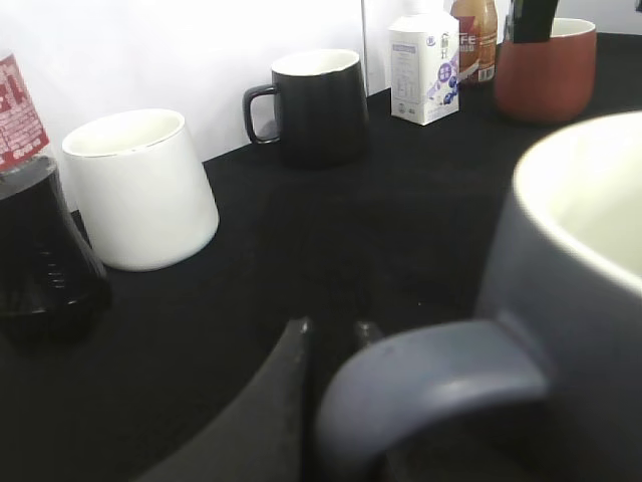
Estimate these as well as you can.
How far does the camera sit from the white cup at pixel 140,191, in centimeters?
Around 31.0 cm.

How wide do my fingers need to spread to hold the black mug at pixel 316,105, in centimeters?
About 11.0 cm across.

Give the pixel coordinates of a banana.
I don't see any banana in this image.

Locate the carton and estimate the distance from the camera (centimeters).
424,68, 47.5 cm

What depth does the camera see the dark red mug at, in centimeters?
Its depth is about 43.9 cm.

